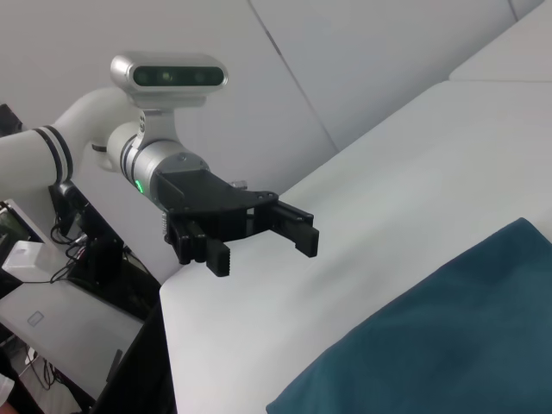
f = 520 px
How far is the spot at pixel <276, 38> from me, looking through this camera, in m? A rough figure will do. 0.89 m
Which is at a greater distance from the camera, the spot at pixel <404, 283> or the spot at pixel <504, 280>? the spot at pixel <404, 283>
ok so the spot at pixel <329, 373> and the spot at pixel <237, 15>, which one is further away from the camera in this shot the spot at pixel <237, 15>
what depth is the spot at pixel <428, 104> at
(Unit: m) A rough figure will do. 0.85 m
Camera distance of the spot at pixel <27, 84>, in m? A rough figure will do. 0.81 m
